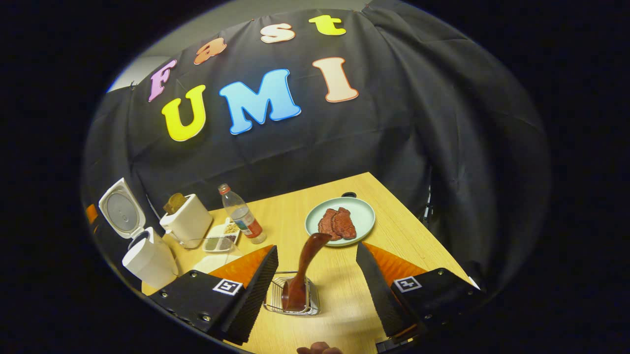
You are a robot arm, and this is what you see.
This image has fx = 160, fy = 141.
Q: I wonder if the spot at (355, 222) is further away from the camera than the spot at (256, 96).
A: Nope.
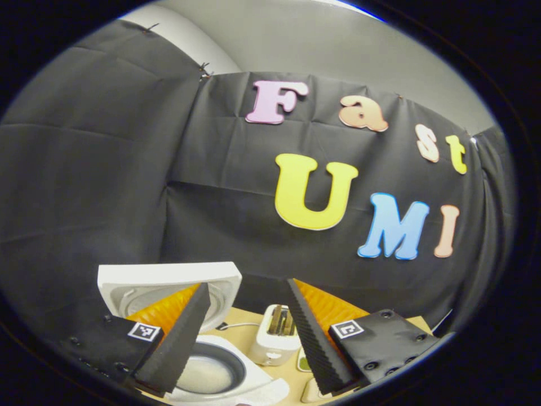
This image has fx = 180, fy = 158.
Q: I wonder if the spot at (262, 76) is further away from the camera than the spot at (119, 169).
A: Yep.
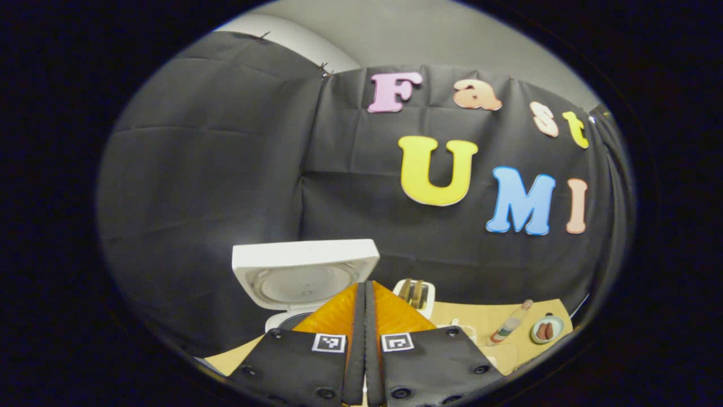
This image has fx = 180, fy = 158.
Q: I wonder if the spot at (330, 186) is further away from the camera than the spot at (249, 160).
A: Yep.
